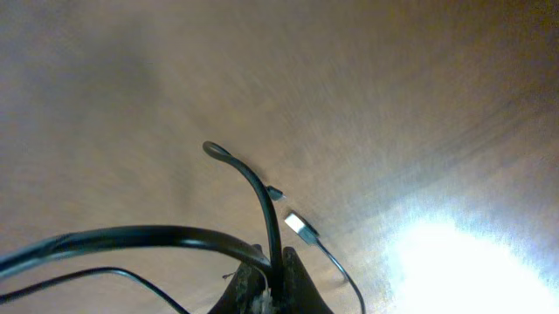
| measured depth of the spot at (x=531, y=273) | 249 millimeters |
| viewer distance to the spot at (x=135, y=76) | 265 millimeters |
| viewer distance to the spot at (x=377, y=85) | 250 millimeters |
